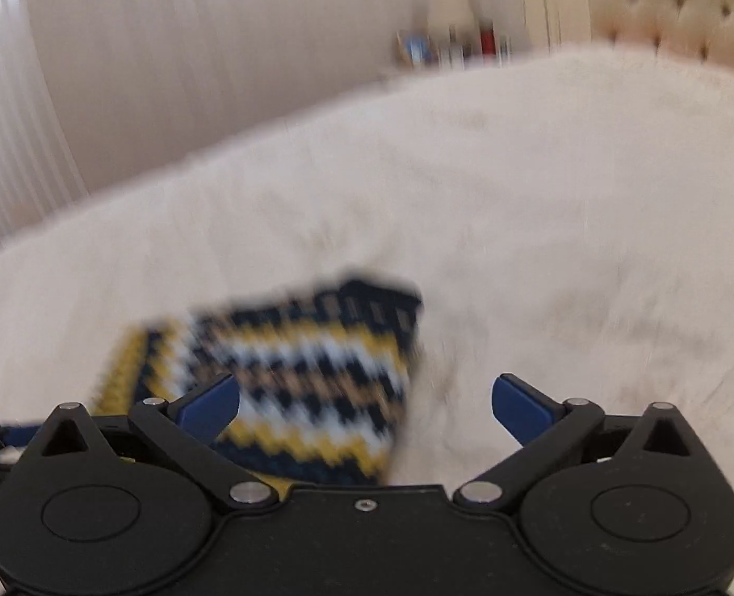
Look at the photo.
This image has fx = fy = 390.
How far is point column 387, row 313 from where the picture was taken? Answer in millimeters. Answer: 239 mm.
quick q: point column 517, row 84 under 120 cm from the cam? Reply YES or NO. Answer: YES.
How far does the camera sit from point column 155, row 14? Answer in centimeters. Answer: 90.7 cm.
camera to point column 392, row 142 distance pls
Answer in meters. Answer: 0.578 m.
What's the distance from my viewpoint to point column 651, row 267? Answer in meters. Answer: 0.277 m.
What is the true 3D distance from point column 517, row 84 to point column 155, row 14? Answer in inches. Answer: 45.2 in.
